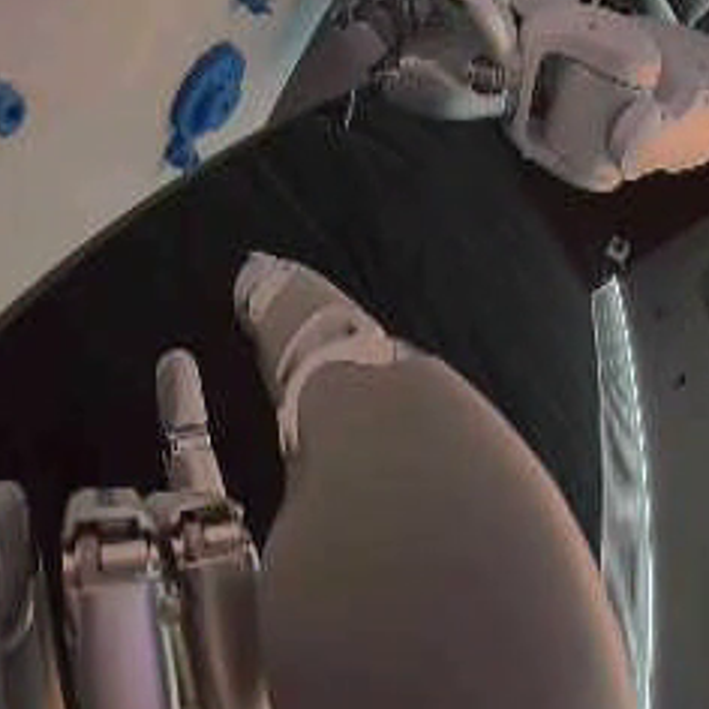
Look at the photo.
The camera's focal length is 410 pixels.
* **larger camera distance the surface at <250, 94> or the surface at <641, 443>:** the surface at <641, 443>
* **greater camera distance (the surface at <437, 229>, the surface at <440, 343>):** the surface at <437, 229>
* **the surface at <581, 494> range from camera:** 4.9 ft
* **estimated depth of the surface at <202, 31>:** 0.7 ft
* **the surface at <551, 325> distance from lens:** 6.1 ft
* **point-to-point distance the surface at <202, 31>–the surface at <250, 94>:** 0.4 ft
